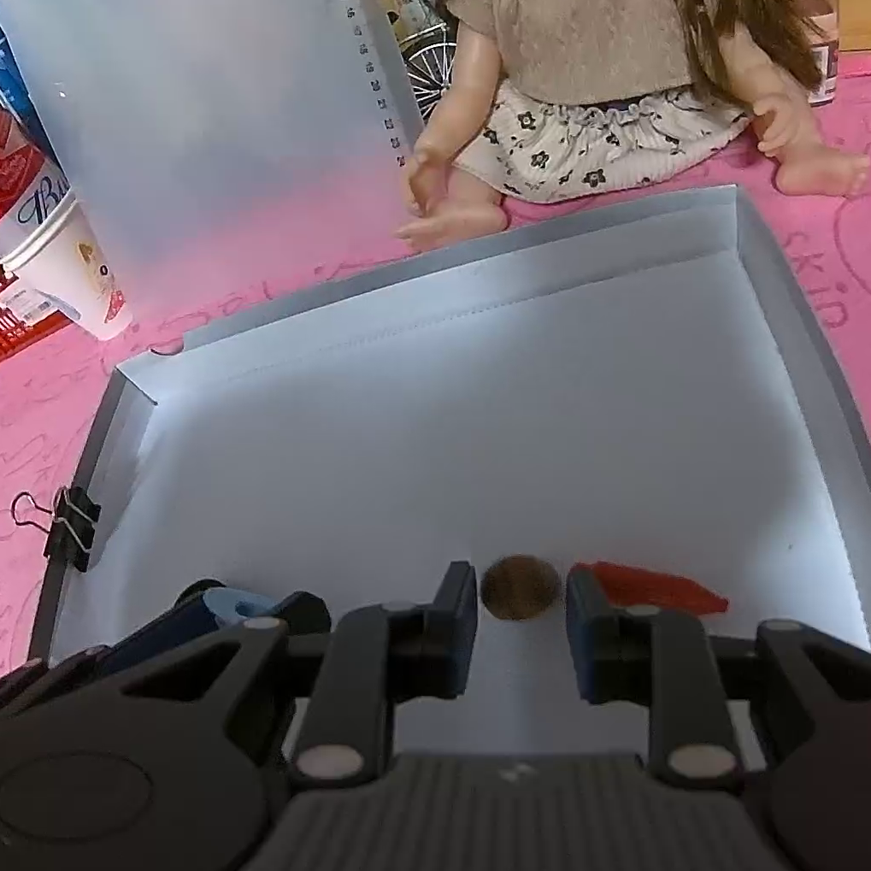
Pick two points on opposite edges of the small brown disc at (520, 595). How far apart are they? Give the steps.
True size ≈ 2.0 cm
Opposite edges: (520, 555), (520, 620)
Apparent size = 620 − 555 = 65 px
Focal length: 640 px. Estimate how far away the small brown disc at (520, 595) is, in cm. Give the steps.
Distance from the camera = focal length × true size ÷ apparent size = 640 × 2.0 ÷ 65 = 19.7 cm
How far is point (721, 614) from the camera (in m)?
0.167
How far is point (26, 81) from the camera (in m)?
0.259
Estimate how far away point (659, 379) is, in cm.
21.5
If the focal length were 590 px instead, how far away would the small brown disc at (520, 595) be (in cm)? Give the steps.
Distance from the camera = focal length × true size ÷ apparent size = 590 × 2.0 ÷ 65 = 18.2 cm
